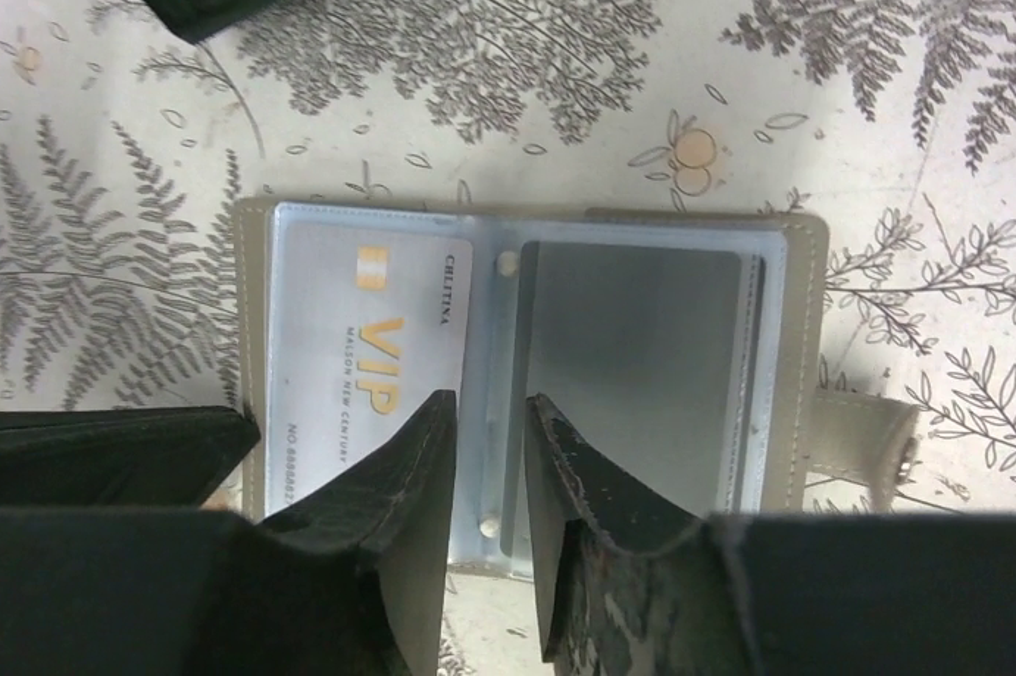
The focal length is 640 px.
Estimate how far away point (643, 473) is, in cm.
16.7
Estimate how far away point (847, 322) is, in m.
0.15
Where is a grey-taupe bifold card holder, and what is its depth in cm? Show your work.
Pixel: (635, 315)
Edges: (244, 384), (894, 402)
Span in pixels = sqrt((894 - 244)^2 + (402 - 384)^2) = 650 px
Actual span: about 17.8 cm
Depth = focal length * actual span / span in pixels = 640 * 17.8 / 650 = 17.5 cm
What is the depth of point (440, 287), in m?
0.17
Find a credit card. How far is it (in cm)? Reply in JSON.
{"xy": [371, 316], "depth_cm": 17.9}
